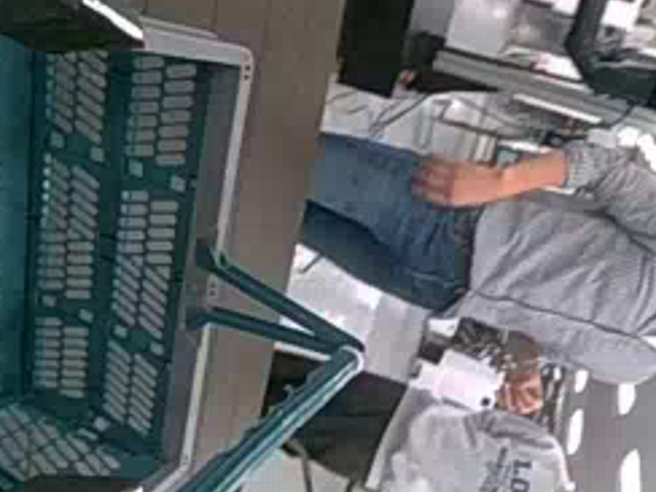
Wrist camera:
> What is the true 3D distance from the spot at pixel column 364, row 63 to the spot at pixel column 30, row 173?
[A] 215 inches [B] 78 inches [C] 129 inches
B
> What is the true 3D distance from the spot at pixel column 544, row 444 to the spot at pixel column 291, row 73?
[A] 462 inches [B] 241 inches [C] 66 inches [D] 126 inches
C
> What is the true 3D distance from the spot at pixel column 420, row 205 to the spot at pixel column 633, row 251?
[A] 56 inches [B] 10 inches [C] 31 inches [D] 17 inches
D
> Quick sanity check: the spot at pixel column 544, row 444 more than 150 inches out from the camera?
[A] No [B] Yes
A
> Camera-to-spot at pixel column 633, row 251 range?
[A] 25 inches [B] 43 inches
B
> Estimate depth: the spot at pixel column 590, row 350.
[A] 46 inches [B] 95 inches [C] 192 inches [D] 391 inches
A
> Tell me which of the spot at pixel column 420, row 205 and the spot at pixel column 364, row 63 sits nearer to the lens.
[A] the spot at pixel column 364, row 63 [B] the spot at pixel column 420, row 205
B
